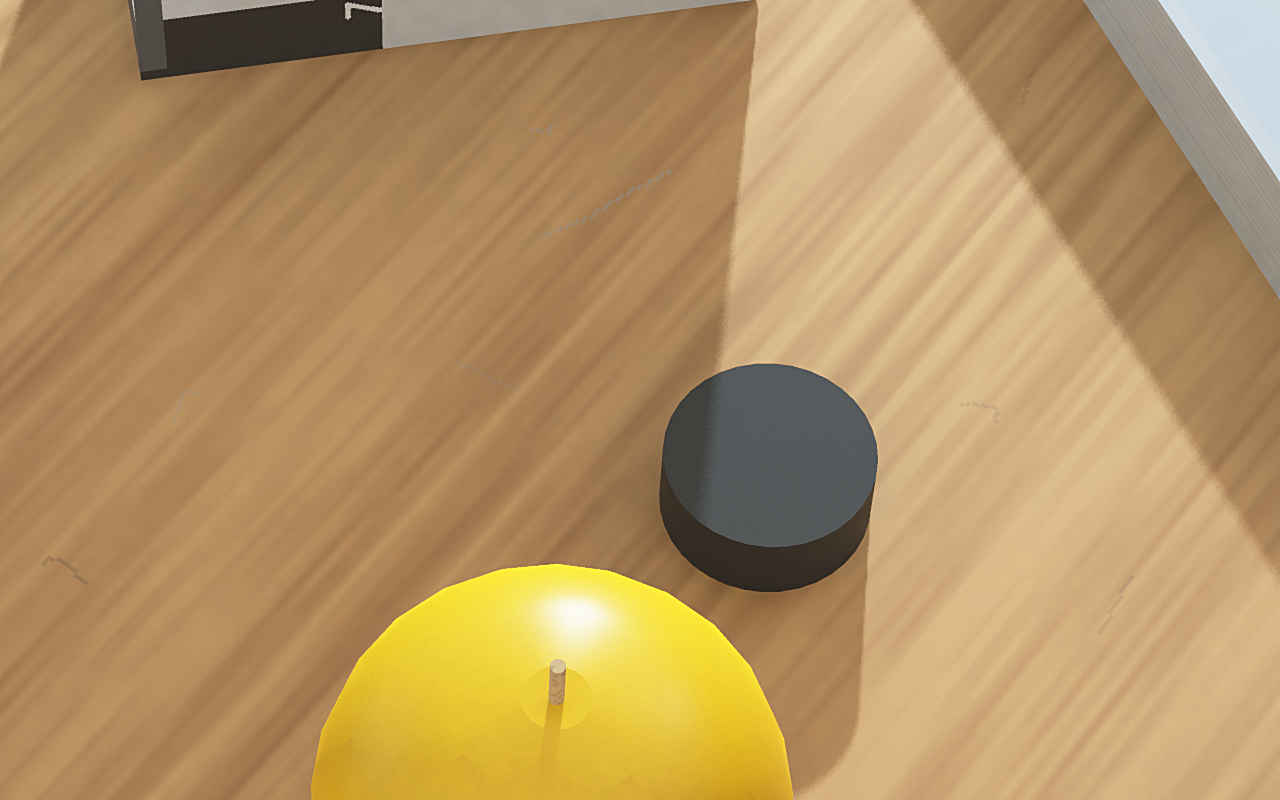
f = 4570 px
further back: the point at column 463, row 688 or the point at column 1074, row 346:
point at column 1074, row 346
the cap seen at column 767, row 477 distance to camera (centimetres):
79.1
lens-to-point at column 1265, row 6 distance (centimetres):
86.6
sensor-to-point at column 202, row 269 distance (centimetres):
82.9
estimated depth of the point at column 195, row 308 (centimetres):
82.5
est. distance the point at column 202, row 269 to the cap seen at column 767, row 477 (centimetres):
11.5
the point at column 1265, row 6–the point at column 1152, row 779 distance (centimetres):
16.7
